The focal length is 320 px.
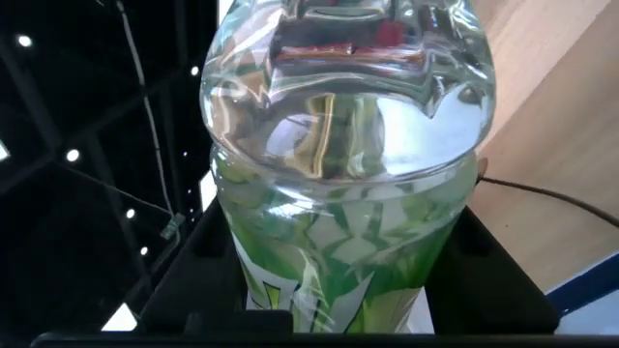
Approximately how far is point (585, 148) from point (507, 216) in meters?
0.11

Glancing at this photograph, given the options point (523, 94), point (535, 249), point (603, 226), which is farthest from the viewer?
point (523, 94)

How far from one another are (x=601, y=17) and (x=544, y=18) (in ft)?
0.15

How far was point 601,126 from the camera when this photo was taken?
0.935ft

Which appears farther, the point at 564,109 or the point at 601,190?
the point at 564,109

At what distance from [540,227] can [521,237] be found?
0.03 metres

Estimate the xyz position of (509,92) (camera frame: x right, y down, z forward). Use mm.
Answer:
(245, -101, 386)

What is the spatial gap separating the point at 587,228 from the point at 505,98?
0.652ft

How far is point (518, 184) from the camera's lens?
14.86 inches

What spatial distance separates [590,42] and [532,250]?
0.728 ft

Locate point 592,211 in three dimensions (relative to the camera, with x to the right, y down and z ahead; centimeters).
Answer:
(23.0, 3.0, 25.6)

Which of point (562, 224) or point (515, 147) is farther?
point (515, 147)

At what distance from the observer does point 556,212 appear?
29.5 cm

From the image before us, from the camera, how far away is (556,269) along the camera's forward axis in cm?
26.6

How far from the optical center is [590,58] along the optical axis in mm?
331

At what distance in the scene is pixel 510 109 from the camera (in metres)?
0.40

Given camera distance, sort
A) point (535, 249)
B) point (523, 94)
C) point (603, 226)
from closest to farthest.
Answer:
1. point (603, 226)
2. point (535, 249)
3. point (523, 94)

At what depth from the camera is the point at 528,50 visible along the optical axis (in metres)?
0.35

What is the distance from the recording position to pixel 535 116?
1.285 ft

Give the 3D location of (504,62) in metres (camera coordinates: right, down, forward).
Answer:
(0.226, -0.130, 0.366)

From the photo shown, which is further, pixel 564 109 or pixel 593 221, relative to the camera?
pixel 564 109

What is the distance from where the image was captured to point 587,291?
229 millimetres
